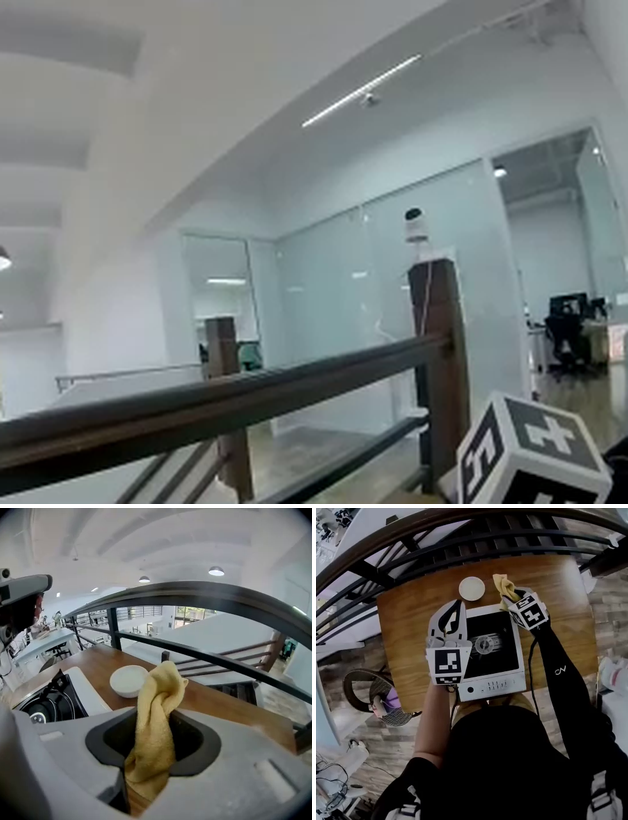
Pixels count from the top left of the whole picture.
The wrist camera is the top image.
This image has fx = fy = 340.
Input: How much is the distance from the point at (165,197) to the point at (120,161), in cm? Reply in plain English.
Output: About 101 cm.
Input: What's the distance from my viewpoint to the point at (113,473), in cm? Reply in plain English.
Output: Roughly 137 cm.
Input: Need depth of the point at (8,168) from the camera. (in cm) Reply in plain English.
Output: About 297 cm from the camera.
Input: Of the two, the point at (369,200) and the point at (120,161), which is closest to the camera? Reply in plain English.
Output: Should be the point at (120,161).
Input: Guess how far the point at (38,70) is from the lens. (in cm) Reply in plain English.
Output: Somewhere near 238 cm.
Input: whats closer to the camera the point at (165,197) or the point at (22,211)
Reply in plain English.
Output: I'd say the point at (165,197).
